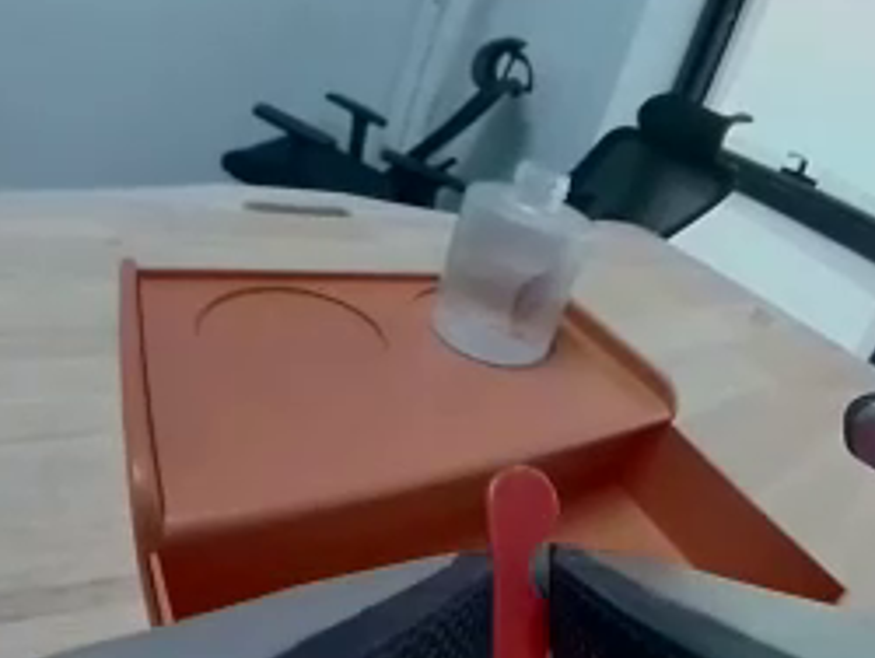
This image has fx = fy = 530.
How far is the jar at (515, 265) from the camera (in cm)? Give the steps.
Actual size ≈ 5.8 cm
Edges: (450, 246), (571, 281)
Size in pixels = sqrt((571 - 450)^2 + (281 - 246)^2) = 126 px
Depth = focal length * actual size / size in pixels = 530 * 5.8 / 126 = 24.4 cm
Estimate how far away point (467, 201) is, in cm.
24.3
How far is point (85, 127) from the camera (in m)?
1.530
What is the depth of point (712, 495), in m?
0.246
